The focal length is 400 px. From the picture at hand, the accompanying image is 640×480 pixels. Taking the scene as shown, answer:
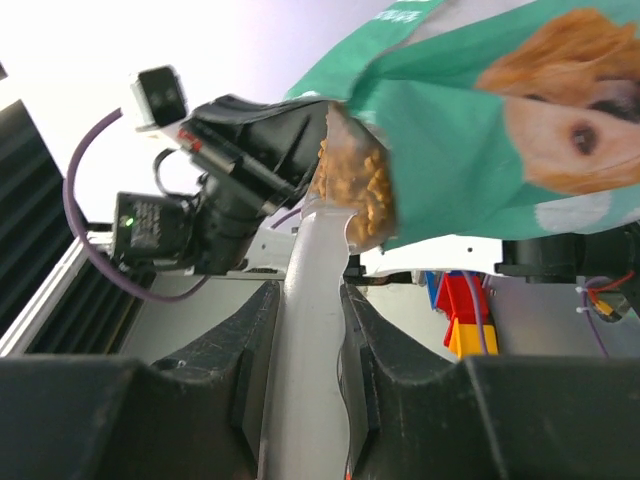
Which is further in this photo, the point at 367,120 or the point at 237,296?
the point at 237,296

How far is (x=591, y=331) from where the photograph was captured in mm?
525

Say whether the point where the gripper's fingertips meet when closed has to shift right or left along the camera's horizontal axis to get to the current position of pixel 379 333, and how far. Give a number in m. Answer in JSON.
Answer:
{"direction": "right", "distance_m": 0.017}

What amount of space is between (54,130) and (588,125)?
31.85 inches

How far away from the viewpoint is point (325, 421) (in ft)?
0.327

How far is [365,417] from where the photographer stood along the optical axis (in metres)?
0.070

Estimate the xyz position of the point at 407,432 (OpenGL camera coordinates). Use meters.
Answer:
(0.012, -0.026, -0.053)

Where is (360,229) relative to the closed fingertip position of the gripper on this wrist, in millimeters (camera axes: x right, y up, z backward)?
(20, 22, -13)

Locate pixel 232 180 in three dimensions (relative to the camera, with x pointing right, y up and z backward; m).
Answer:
(-0.064, 0.044, -0.297)

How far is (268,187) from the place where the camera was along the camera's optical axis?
30.3cm

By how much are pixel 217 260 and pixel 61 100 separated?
1.732 ft

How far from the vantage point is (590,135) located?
0.673 feet

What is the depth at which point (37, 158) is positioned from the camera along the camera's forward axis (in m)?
1.930

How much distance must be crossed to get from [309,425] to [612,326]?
1.778 ft

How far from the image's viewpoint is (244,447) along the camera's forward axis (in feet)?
0.233

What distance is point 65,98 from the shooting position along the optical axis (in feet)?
2.182

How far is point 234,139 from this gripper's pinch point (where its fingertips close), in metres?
0.187

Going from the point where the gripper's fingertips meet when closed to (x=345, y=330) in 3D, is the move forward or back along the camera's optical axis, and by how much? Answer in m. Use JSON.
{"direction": "back", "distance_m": 0.037}

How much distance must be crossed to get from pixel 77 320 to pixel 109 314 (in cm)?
24.9

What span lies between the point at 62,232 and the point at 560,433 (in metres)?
2.548

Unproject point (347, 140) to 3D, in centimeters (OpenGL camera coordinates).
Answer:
(1.3, 4.3, -17.2)

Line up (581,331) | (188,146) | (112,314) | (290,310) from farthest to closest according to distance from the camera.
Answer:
(112,314) > (581,331) > (188,146) > (290,310)

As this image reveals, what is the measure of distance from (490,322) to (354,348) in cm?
88.0

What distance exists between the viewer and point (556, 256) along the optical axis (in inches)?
16.97

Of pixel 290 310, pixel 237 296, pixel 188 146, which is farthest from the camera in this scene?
pixel 237 296

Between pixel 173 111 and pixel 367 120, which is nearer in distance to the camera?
pixel 367 120

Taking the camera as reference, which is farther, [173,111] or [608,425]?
[173,111]
